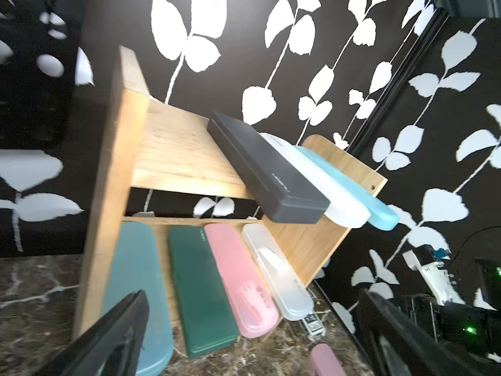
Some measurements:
(1) How far sideways must you move the gripper to be aligned with the pink case located at <252, 303> (cm)?
Solution: 0.6 cm to the left.
(2) Teleop check — nudging the hand 7 cm forward, would it still be short of the pink case located at <252, 303>?
(1) Yes
(2) No
Solution: 1
